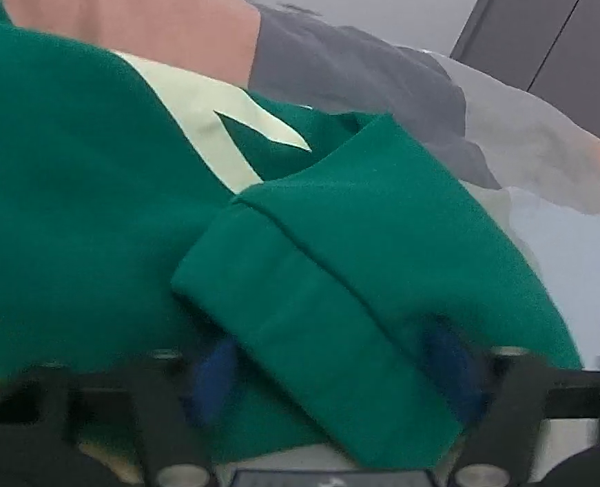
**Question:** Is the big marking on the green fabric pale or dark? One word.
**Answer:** Pale

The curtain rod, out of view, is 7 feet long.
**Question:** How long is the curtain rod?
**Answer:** The curtain rod is 7 feet long.

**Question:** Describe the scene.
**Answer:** A green garment with a pale printed design lies on bedding or cloth with pink, grey and white patches. One part of it is folded over toward the camera. Dark, blurry gripper parts show along the bottom edge, and a grey panel is visible in the top right corner.

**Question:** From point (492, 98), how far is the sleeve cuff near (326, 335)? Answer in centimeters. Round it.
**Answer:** My estimate is 30 centimeters.

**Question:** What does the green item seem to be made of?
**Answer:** Soft knit fabric

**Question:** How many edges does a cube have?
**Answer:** Twelve edges

